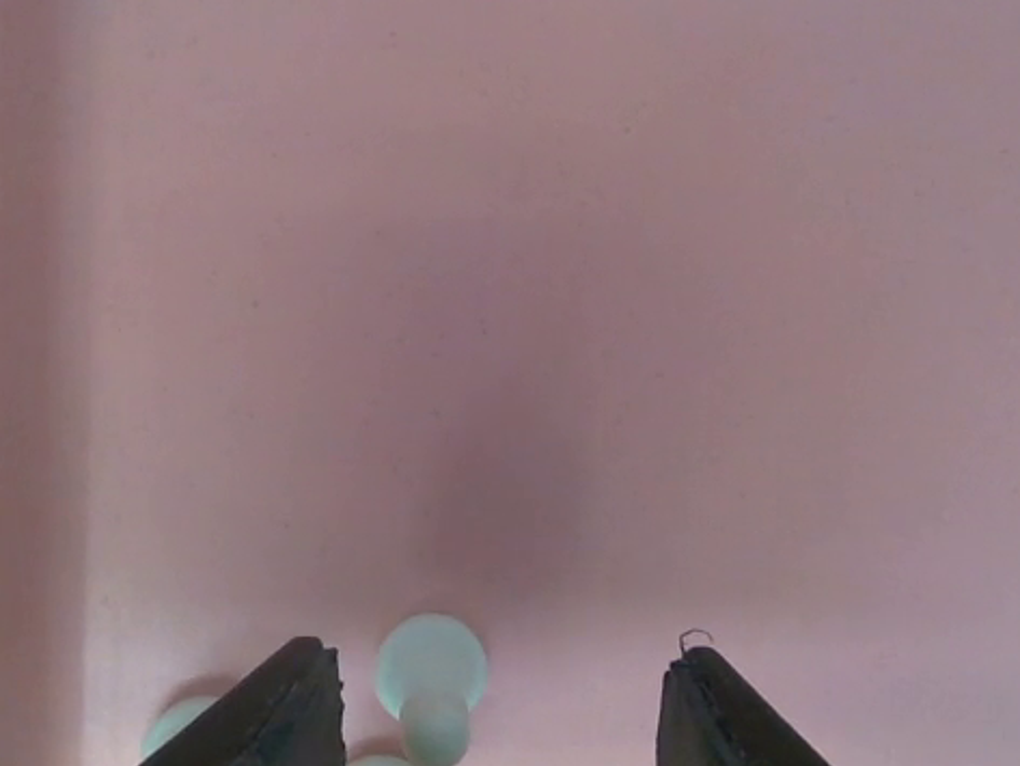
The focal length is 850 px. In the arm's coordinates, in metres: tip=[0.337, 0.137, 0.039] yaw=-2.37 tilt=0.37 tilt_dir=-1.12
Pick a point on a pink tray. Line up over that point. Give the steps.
Pink tray: at (598, 266)
Spot straight below the gripper: (489, 612)
Offset right in the image ≈ 0.015 m
Offset up in the image ≈ 0.050 m
Image right, in the arm's axes = (cos(yaw), sin(yaw)) = (cos(-2.37), sin(-2.37)) = (-0.717, -0.697)
Image up, in the arm's axes = (-sin(yaw), cos(yaw)) = (0.697, -0.717)
Move = offset right × image right + offset up × image up = 0.015 × (-0.717, -0.697) + 0.050 × (0.697, -0.717) = (0.024, -0.046) m
New position = tip + move = (0.337, 0.137) + (0.024, -0.046) = (0.361, 0.091) m
Distance to move = √(0.024² + (-0.046)²) = 0.052 m
Lined up to begin with (within 0.02 m)? 0.052 ≥ 0.02, so no
